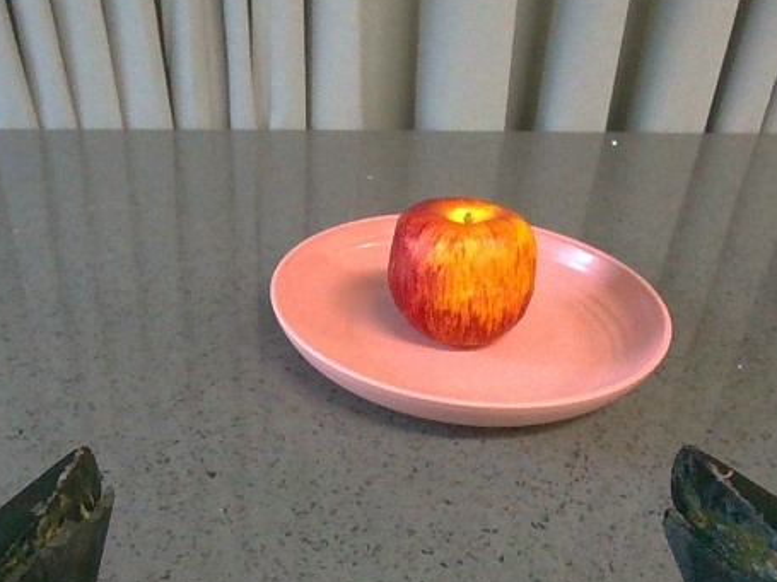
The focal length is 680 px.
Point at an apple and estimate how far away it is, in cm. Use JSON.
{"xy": [463, 272], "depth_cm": 30.3}
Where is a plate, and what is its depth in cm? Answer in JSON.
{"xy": [584, 357], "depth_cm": 32.8}
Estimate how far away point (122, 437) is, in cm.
28.5
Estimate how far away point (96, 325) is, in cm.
36.8
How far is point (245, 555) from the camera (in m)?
0.23
